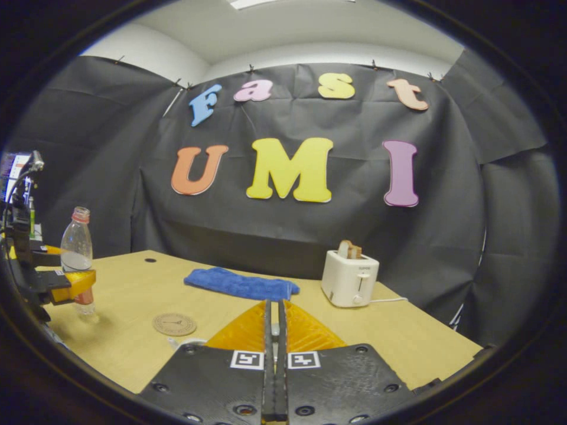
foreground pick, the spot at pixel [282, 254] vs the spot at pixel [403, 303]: The spot at pixel [403, 303].
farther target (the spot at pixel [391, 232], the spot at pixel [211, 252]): The spot at pixel [211, 252].
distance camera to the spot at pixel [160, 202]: 0.864 m.
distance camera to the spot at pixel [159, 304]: 0.359 m.
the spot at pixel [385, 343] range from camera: 0.279 m.
